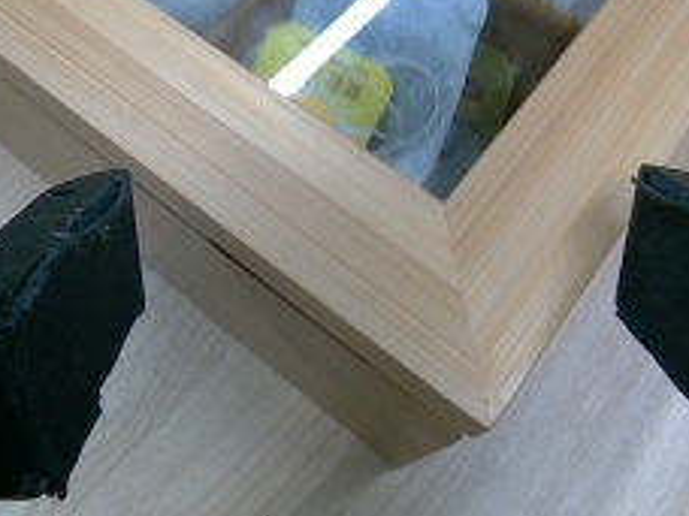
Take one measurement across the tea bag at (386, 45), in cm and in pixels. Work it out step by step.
Real size ~ 3.7 cm
Edge pixels: (294, 15), (466, 72)
Size in pixels = sqrt((466 - 294)**2 + (72 - 15)**2) = 181 px
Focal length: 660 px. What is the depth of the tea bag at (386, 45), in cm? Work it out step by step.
Depth = focal length * real size / size in pixels = 660 * 3.7 / 181 = 13.5 cm
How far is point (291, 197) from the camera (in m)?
0.106
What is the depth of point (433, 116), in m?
0.135
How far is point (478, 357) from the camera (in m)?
0.099
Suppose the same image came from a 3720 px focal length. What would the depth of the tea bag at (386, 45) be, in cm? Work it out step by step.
Depth = focal length * real size / size in pixels = 3720 * 3.7 / 181 = 76.0 cm
